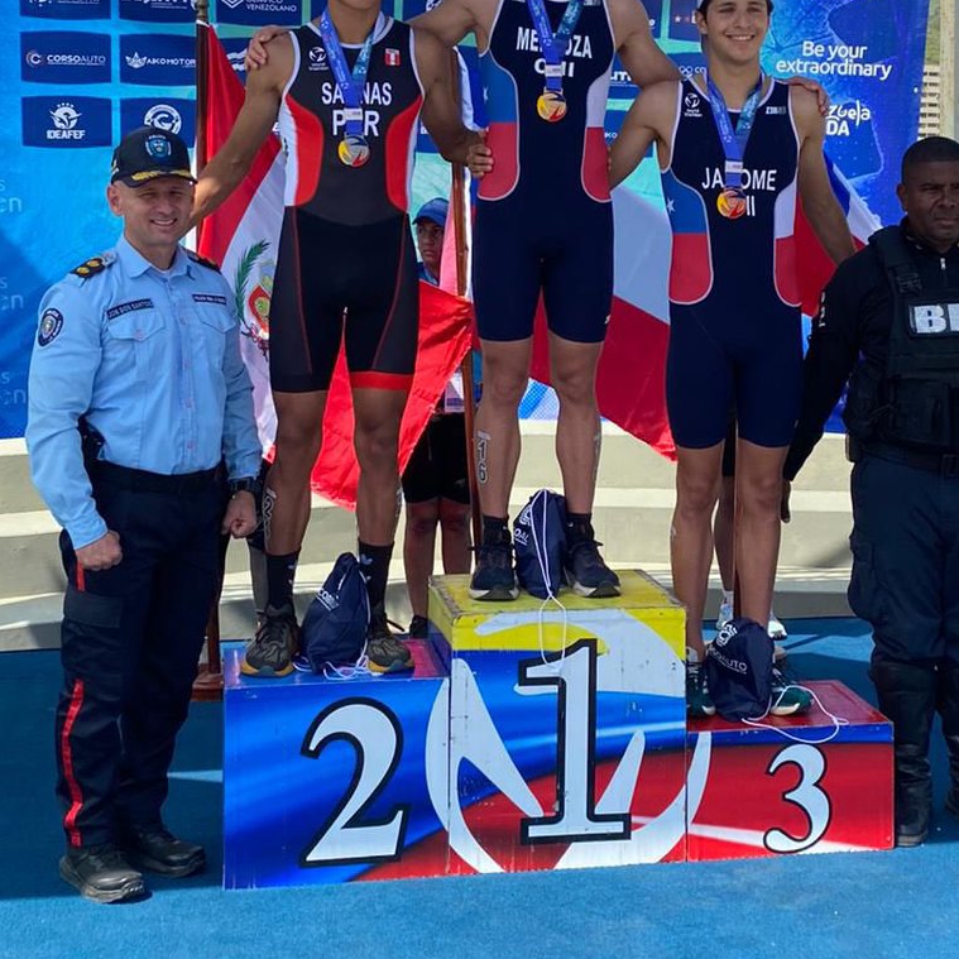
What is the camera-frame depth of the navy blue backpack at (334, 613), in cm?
403.5
